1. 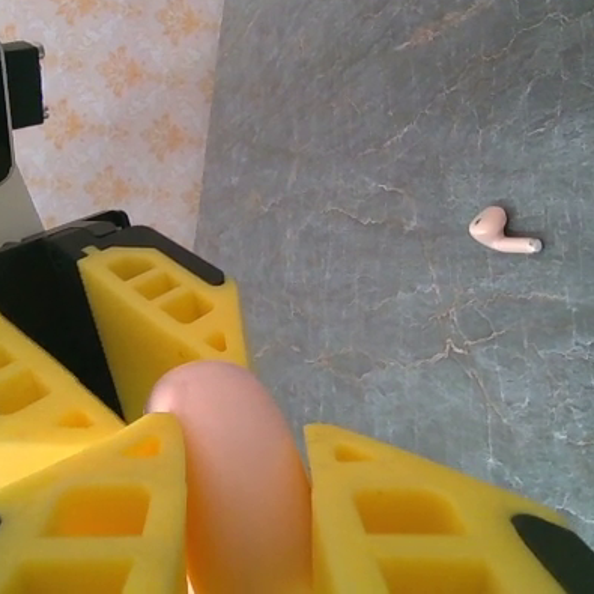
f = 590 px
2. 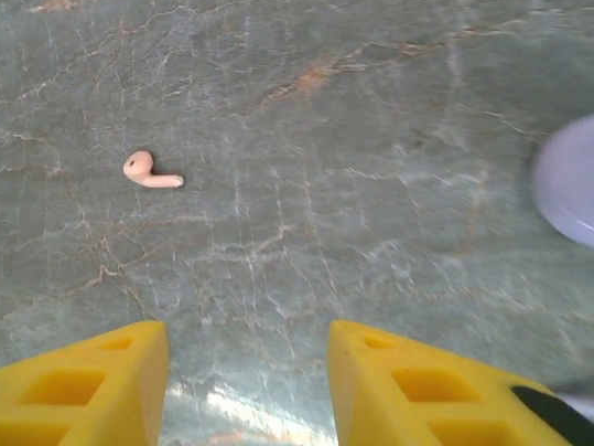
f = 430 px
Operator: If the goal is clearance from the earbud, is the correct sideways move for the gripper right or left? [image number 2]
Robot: Right.
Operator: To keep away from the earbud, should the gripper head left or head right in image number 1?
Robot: Left.
